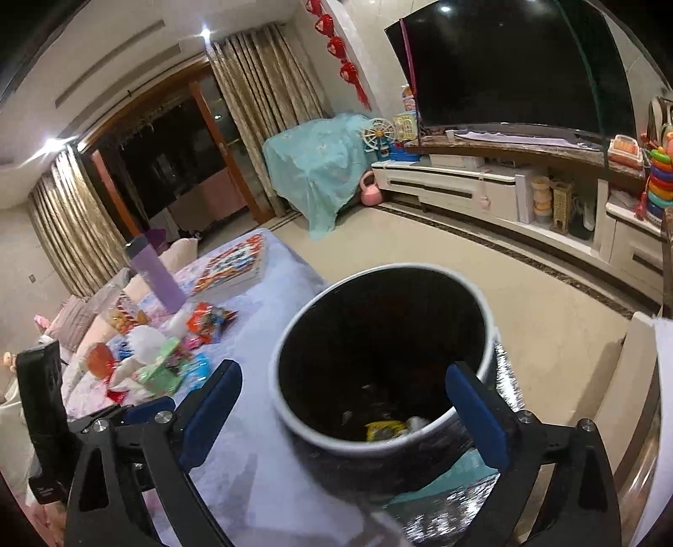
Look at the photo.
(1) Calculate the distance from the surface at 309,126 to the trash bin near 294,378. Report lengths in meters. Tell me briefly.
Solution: It's about 2.39 metres.
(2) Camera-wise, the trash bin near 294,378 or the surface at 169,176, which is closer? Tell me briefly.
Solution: The nearer one is the trash bin near 294,378.
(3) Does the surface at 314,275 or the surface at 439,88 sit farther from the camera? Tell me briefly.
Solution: The farther one is the surface at 439,88.
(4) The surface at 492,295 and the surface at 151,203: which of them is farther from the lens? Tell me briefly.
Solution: I'd go with the surface at 151,203.
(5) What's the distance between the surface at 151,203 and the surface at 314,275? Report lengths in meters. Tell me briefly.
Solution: The distance is about 3.72 metres.
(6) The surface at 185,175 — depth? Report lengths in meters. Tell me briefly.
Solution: It's 2.87 metres away.
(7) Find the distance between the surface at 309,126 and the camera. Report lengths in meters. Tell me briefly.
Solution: That's 2.03 metres.
